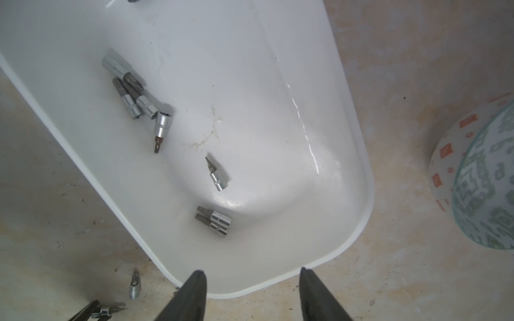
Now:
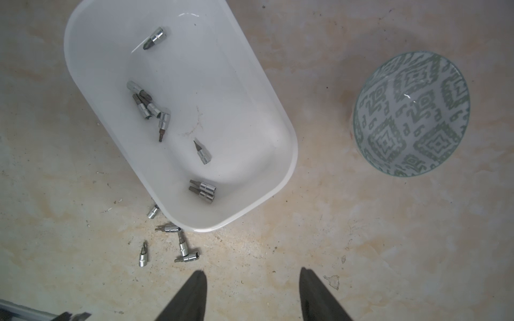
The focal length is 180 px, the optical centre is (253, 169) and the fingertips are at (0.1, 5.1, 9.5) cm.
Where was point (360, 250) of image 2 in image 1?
[394, 294]
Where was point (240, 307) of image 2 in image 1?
out of view
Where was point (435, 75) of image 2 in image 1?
out of view
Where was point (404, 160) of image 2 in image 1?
[492, 216]
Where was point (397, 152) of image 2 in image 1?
[480, 200]
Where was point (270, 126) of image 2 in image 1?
[319, 148]
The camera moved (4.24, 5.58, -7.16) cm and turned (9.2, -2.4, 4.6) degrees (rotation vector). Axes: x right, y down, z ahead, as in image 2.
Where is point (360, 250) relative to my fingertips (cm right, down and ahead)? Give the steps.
Match in image 1: (394, 294)
Lens distortion: small
Without the rotation = (394, 294) rotated by (-9.2, 2.4, -4.6) degrees = (440, 334)
Parallax in y = 334 - 250 = 84 px
Pixels from centre = 334 - 169 = 165 px
Depth = (focal length * move down - pixels from centre * move ahead) / parallax = (180 * 5.58 - 165 * (-7.16)) / 84 = (1004.4 - (-1181.4)) / 84 = 2185.8 / 84 = 26.0 cm
Right of the camera: about 15.5 cm
Down from the camera: about 10.9 cm
Offset = (right, down, depth) - fingertips = (15.5, 10.9, 26.0) - (0.1, 5.1, 9.5) = (15.4, 5.8, 16.5) cm
Between the fingers? no
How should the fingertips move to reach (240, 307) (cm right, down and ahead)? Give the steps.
Match in image 1: out of view, so can't triangulate
Estimated depth: about 28.5 cm
Right of the camera: about -2.0 cm
Down from the camera: about 20.3 cm
Offset = (right, down, depth) - fingertips = (-2.0, 20.3, 28.5) - (0.1, 5.1, 9.5) = (-2.1, 15.2, 19.0) cm
Between the fingers? no
